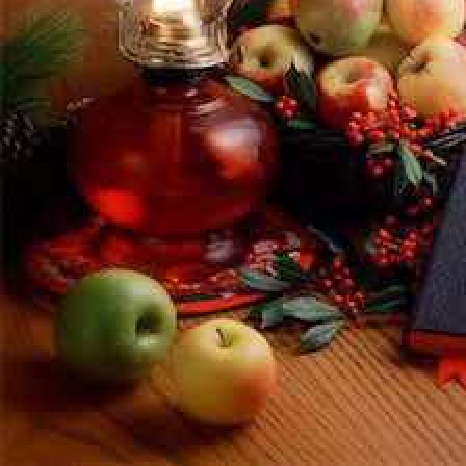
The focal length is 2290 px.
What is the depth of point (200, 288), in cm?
160.8
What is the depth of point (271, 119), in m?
1.671
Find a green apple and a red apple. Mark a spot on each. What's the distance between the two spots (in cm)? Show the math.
Green apple: pixel (115, 325), depth ≈ 148.0 cm
Red apple: pixel (269, 55), depth ≈ 171.8 cm
Gap in the image plane ≈ 19.2 cm
Depth gap = 171.8 − 148.0 = 23.8 cm
Straight-line distance = √(gap in the image plane² + depth gap²) = √(19.2² + 23.8²) = 30.6 cm
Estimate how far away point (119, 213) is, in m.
1.615
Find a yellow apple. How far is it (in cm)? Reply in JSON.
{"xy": [223, 373], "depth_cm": 144.6}
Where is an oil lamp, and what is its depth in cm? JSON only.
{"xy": [175, 42], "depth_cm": 161.0}
